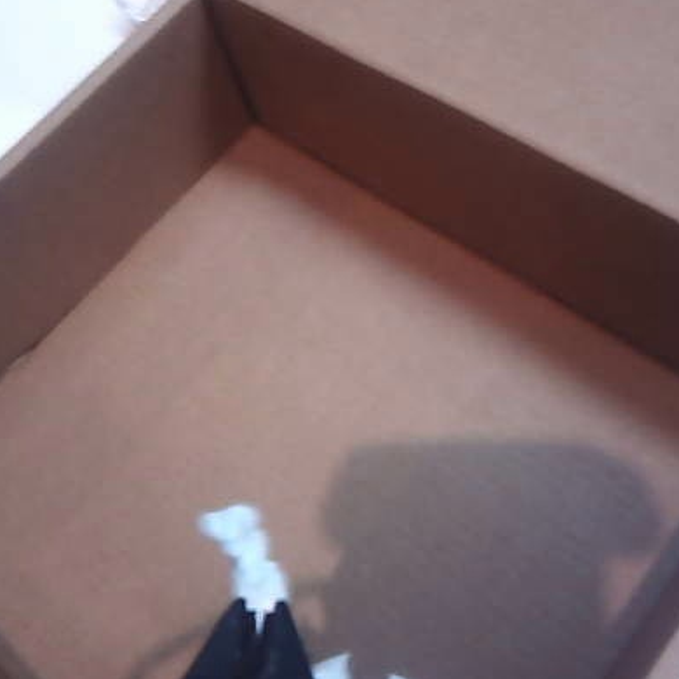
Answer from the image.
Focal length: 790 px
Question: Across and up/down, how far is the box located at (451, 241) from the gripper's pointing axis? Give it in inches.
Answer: 1.7 inches to the right; 1.1 inches down.

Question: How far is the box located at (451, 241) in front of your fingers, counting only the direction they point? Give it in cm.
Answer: 16.7 centimetres.

